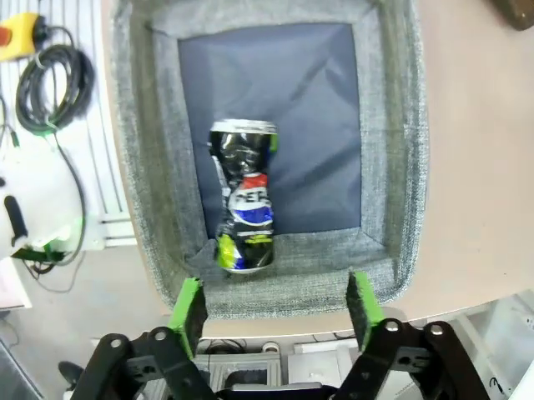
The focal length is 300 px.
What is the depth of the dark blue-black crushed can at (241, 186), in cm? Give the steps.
Physical span ≈ 13.4 cm
Edge pixels: (238, 272), (244, 119)
Span in the image = sqrt((244 - 238)^2 + (272 - 119)^2) = 153 px
Distance from the camera = focal length * physical span / span in the image = 300 * 13.4 / 153 = 26.3 cm
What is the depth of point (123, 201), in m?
0.454
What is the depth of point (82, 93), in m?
0.375
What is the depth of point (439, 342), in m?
0.084
